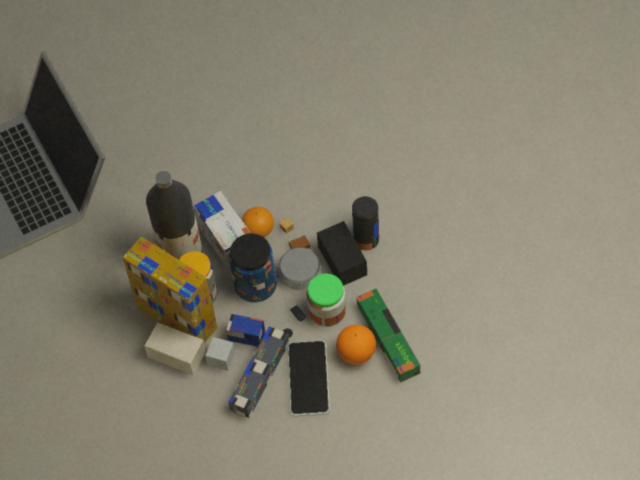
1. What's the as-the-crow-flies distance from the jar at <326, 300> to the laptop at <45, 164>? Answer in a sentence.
In the real scene, the jar at <326, 300> and the laptop at <45, 164> are separated by 0.72 metres, point to point.
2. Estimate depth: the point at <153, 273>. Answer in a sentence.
The scene depth at the point at <153, 273> is 3.23 metres.
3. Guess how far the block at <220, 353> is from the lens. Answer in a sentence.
From where the picture was taken, the block at <220, 353> is about 3.32 metres away.
